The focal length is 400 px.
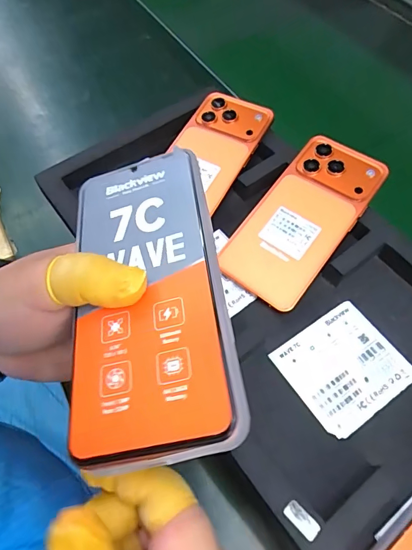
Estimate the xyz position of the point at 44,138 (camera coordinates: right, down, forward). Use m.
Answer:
(-0.251, -0.212, 0.586)

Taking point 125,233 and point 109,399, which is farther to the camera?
point 125,233

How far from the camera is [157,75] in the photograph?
62.8cm

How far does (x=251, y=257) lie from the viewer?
0.339 m

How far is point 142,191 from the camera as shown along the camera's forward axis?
234 mm

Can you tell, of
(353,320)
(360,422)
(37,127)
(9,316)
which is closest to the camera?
(9,316)

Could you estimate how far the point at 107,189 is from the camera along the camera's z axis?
241 mm

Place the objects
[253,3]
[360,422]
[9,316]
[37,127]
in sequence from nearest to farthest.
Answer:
[9,316] → [360,422] → [37,127] → [253,3]

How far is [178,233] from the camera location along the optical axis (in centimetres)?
21.0

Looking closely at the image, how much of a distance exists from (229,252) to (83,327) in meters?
0.171

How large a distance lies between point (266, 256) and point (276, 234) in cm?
2.2

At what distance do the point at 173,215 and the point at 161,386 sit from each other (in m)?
0.091

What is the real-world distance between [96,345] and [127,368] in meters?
0.021

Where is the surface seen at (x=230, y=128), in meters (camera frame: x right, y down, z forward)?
(0.025, -0.150, 0.395)

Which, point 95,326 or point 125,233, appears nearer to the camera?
point 95,326

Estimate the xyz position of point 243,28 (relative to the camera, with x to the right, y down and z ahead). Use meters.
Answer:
(0.090, -0.595, 0.913)

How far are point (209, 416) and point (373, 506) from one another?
0.495 ft

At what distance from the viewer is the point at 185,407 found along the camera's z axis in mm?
167

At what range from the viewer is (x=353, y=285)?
34.4cm

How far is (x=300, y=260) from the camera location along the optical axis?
333mm

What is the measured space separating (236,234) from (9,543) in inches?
10.21

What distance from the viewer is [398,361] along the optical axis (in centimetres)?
31.4

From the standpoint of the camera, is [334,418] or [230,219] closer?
[334,418]
